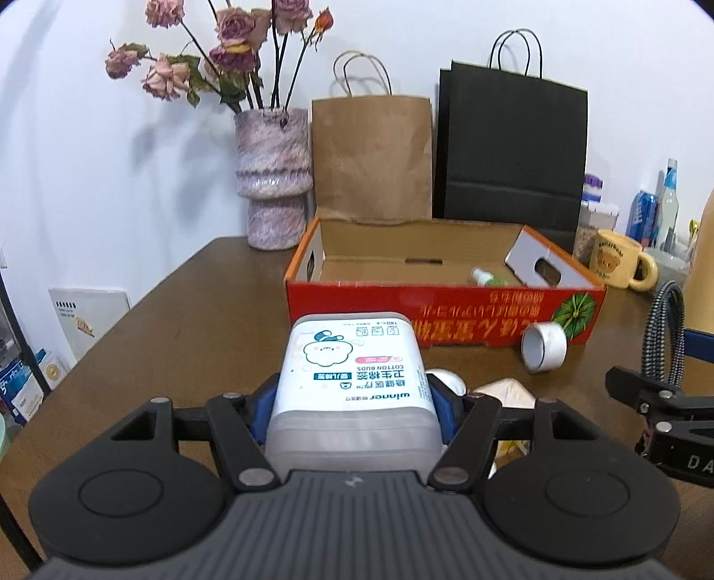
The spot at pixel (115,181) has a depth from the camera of 25 in.
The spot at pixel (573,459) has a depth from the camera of 2 in.
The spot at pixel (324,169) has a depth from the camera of 22 in.
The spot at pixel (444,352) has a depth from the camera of 12 in.
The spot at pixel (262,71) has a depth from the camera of 20 in.
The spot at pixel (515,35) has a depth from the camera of 17 in.
